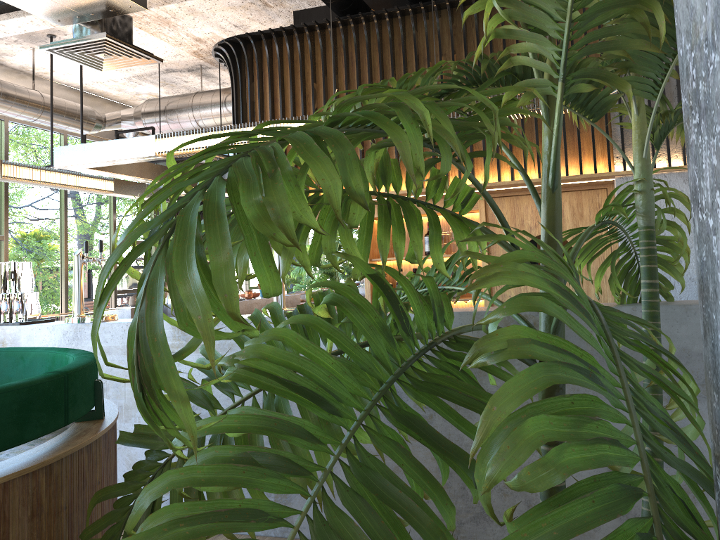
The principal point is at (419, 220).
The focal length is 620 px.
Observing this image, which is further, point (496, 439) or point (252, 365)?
point (252, 365)

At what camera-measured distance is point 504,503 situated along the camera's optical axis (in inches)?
122

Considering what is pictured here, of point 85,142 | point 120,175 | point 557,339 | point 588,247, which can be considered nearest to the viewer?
point 557,339

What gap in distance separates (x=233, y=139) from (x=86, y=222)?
32.0 ft

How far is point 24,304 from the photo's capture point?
4144 millimetres

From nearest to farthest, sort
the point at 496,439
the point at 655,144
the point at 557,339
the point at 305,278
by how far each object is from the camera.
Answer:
the point at 496,439
the point at 557,339
the point at 655,144
the point at 305,278

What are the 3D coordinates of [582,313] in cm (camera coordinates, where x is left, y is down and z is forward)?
(-28, 16, 109)

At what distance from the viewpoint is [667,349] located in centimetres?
294

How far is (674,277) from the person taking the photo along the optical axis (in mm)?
3213

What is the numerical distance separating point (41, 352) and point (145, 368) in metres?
2.23

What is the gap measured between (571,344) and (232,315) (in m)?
0.54

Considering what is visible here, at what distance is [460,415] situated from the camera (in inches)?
55.9

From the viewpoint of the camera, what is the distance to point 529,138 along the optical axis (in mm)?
4747

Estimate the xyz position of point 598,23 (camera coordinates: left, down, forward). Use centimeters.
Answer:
(-52, -57, 181)

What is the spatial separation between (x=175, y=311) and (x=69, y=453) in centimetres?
129

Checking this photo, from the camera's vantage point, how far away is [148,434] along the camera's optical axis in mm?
1795

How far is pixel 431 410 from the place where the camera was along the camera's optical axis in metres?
3.23

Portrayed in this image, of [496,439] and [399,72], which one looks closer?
[496,439]

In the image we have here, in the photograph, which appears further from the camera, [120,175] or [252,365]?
[120,175]

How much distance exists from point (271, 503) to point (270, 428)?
0.14 m

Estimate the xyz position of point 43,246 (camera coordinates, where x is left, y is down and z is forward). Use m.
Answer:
(5.37, 0.38, 8.92)

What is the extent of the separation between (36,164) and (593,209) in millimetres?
7912

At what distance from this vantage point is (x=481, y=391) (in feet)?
4.63
